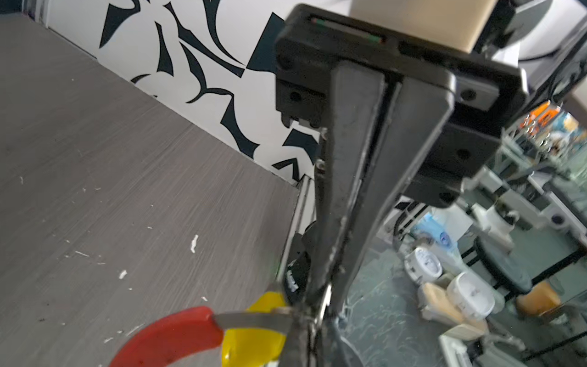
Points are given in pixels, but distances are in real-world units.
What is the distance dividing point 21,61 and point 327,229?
751 millimetres

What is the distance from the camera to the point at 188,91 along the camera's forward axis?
770 mm

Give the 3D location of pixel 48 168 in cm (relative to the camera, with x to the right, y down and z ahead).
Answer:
(-36.5, -2.2, 48.3)

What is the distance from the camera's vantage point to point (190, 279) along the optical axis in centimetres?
48.2

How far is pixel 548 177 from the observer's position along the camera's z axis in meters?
0.53

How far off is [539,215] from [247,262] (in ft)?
2.17

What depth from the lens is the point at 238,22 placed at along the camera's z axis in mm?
665

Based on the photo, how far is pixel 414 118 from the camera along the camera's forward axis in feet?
0.35

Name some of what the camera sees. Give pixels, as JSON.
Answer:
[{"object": "keyring", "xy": [240, 321]}, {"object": "yellow key tag", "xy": [252, 352]}]

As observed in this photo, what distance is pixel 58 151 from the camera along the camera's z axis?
1.671ft

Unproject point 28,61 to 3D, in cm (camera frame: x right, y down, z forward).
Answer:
(-50.1, -21.8, 60.2)

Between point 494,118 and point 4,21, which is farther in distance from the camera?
point 4,21

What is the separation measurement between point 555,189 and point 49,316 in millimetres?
761

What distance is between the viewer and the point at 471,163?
0.452 ft

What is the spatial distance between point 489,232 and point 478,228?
0.147 feet

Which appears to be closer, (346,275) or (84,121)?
(346,275)

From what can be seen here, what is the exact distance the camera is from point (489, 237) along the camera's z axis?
1.19 meters

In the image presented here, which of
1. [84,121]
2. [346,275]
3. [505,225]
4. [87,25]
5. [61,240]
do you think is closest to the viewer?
[346,275]
